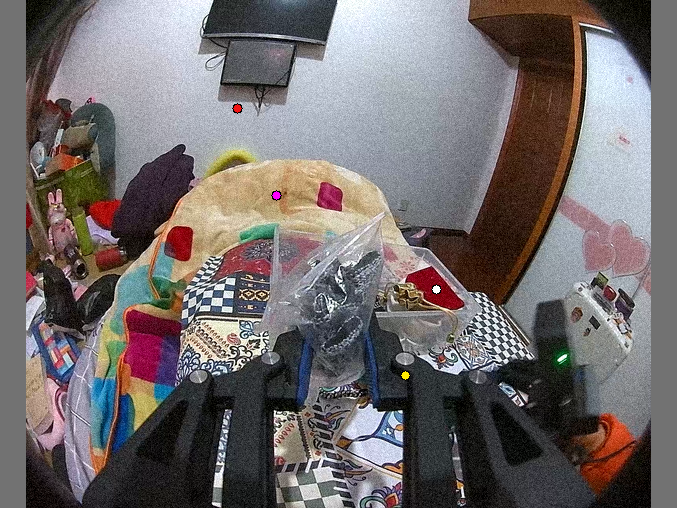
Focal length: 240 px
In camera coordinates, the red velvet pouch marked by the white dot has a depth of 28.6 centimeters.
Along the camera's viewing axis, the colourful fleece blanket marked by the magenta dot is 66.6 centimeters out.
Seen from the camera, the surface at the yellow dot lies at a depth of 7.0 centimeters.
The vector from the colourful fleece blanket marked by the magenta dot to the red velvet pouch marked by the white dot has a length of 53.1 centimeters.
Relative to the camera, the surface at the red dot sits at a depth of 112.9 centimeters.
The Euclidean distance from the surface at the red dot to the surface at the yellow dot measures 150.9 centimeters.
